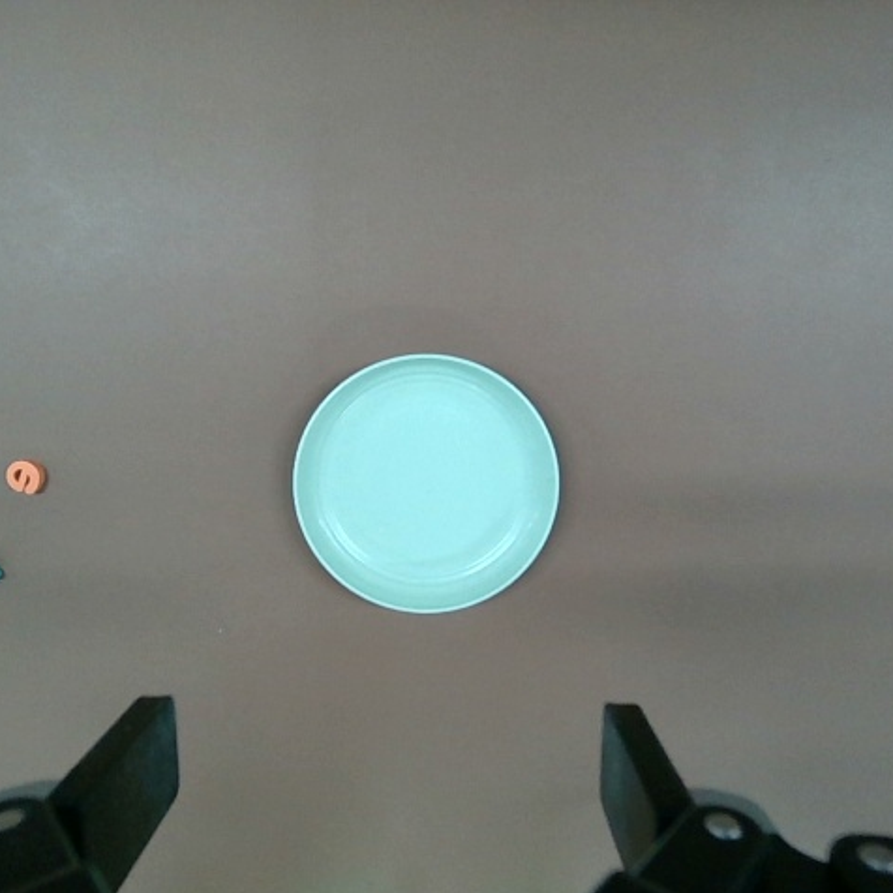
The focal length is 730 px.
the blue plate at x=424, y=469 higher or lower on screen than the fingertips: Higher.
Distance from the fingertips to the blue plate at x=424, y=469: 40 centimeters.
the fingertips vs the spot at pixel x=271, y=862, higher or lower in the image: Higher.
